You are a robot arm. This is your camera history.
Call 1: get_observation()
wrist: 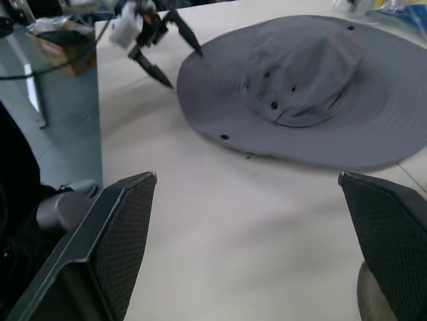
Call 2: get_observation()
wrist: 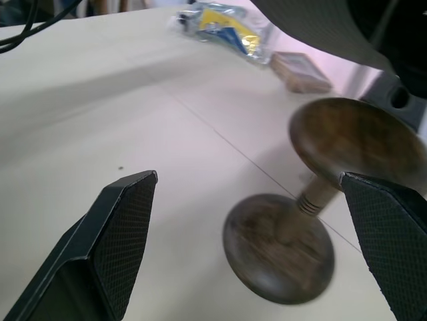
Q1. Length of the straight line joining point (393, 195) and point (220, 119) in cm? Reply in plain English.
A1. The straight-line distance between point (393, 195) and point (220, 119) is 37.1 centimetres.

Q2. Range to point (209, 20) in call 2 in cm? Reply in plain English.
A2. The camera's distance to point (209, 20) in call 2 comes out to 63.7 centimetres.

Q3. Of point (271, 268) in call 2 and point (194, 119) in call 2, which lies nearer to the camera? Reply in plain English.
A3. Looking at point (271, 268) in call 2 and point (194, 119) in call 2, the camera sits closer to point (271, 268) in call 2.

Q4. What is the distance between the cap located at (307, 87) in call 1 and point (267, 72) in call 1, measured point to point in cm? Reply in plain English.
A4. The distance from the cap located at (307, 87) in call 1 to point (267, 72) in call 1 is 4.7 centimetres.

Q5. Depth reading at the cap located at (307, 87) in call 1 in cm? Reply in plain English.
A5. The distance between the lens and the cap located at (307, 87) in call 1 is 29.4 centimetres.

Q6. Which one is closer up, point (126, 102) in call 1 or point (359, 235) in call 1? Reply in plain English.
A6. From the camera's viewpoint, the closer of point (126, 102) in call 1 and point (359, 235) in call 1 is point (359, 235) in call 1.

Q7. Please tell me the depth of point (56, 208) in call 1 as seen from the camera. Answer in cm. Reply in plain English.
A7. The picture puts point (56, 208) in call 1 at a depth of 37.7 centimetres.

